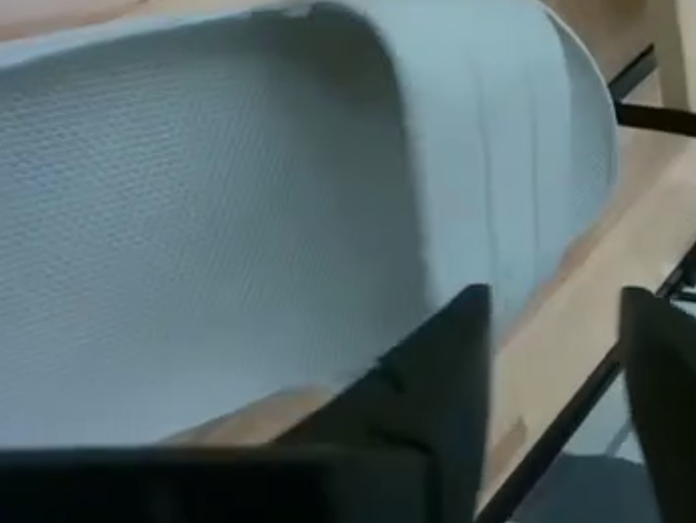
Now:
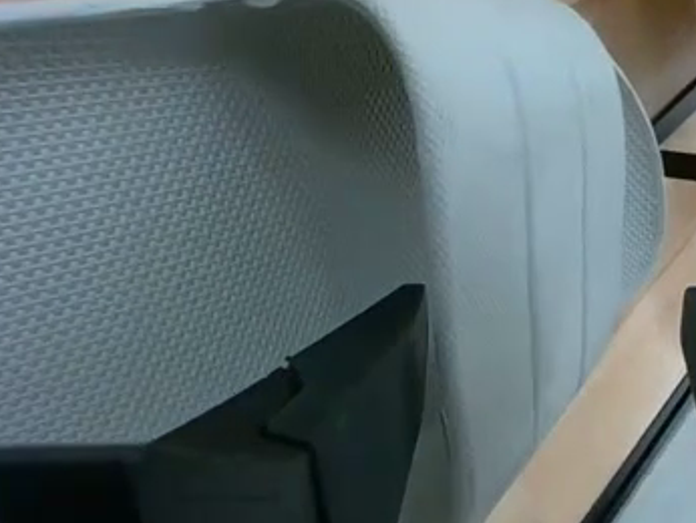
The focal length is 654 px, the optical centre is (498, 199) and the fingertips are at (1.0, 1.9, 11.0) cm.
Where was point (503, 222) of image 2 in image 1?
[468, 186]
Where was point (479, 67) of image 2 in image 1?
[451, 63]
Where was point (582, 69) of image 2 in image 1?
[534, 55]
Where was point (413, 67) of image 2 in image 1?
[401, 66]
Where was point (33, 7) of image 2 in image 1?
[134, 23]
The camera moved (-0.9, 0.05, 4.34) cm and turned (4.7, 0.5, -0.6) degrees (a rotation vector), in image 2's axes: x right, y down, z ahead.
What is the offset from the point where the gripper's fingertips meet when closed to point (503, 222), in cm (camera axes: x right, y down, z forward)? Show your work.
In image 1: (468, 186)
Lens distortion: small
With the camera's turn undone = (468, 186) rotated by (-4.7, -0.5, 0.6) degrees = (462, 239)
Disparity in x = 462 − 503 = -41 px
Pixels from centre = 462 − 498 = -36 px
Depth = (focal length × move right − pixels from centre × move ahead) ÷ disparity = (654 × (-0.9) − (-36) × 4.34) ÷ (-41) = (-588.6 − (-156.24)) ÷ (-41) = -432.36 ÷ (-41) = 10.5 cm
Right of the camera = (x − centre x) × depth ÷ focal length = (503 − 498) × 10.5 ÷ 654 = 0.1 cm
Down from the camera = (y − centre y) × depth ÷ focal length = (222 − 199) × 10.5 ÷ 654 = 0.4 cm
From the fingertips = (right, down, depth) − fingertips = (0.1, 0.4, 10.5) − (1.0, 1.9, 11.0) = (-0.9, -1.5, -0.5) cm
Is that point where the fingertips would close? maybe
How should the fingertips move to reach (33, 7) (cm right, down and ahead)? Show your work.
In image 1: (134, 23)
Lens distortion: small
With the camera's turn undone = (134, 23) rotated by (-4.7, -0.5, 0.6) degrees = (135, 75)
Disparity in x = 135 − 33 = 102 px
Pixels from centre = 135 − 498 = -363 px
Depth = (focal length × move right − pixels from centre × move ahead) ÷ disparity = (654 × (-0.9) − (-363) × 4.34) ÷ 102 = (-588.6 − (-1575.42)) ÷ 102 = 986.82 ÷ 102 = 9.7 cm
Right of the camera = (x − centre x) × depth ÷ focal length = (33 − 498) × 9.7 ÷ 654 = -6.9 cm
Down from the camera = (y − centre y) × depth ÷ focal length = (7 − 199) × 9.7 ÷ 654 = -2.8 cm
From the fingertips = (right, down, depth) − fingertips = (-6.9, -2.8, 9.7) − (1.0, 1.9, 11.0) = (-7.9, -4.7, -1.3) cm
Is that point where the fingertips would close? no
